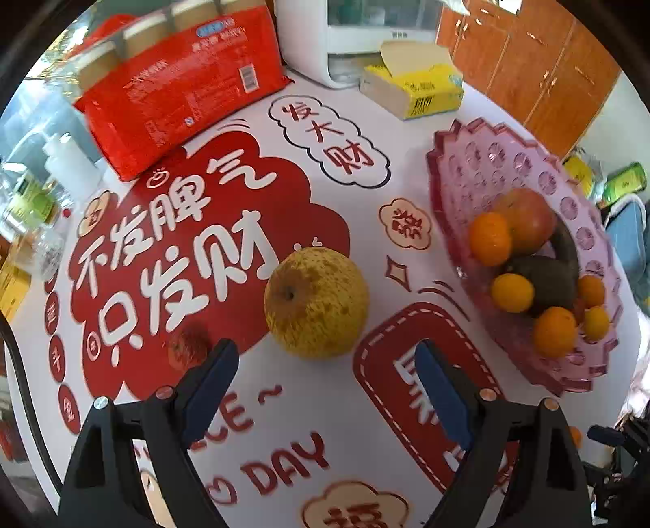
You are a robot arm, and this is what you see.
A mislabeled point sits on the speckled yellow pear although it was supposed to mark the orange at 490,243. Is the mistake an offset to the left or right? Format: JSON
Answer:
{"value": "left"}
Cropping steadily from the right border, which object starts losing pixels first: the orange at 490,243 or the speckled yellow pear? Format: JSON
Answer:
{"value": "the orange"}
